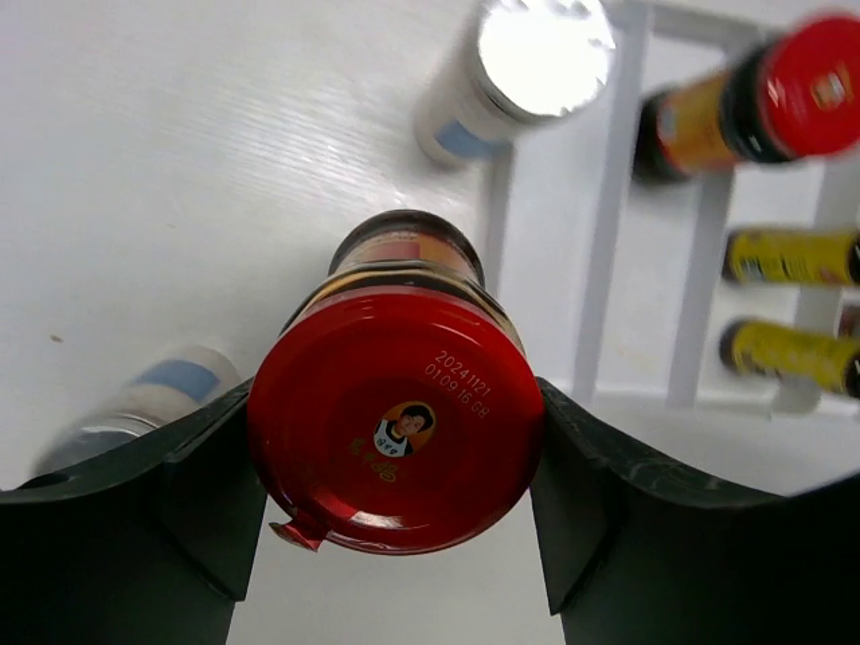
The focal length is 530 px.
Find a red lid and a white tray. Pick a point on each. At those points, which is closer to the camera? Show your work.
Red lid: pixel (386, 363), depth ~ 10.7 cm
White tray: pixel (605, 262), depth ~ 38.0 cm
Compare the depths: 10.7 < 38.0
Answer: red lid
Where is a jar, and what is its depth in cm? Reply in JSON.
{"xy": [786, 106], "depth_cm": 24.4}
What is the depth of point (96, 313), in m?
0.332
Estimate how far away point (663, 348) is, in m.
0.403
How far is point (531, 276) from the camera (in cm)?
37.6
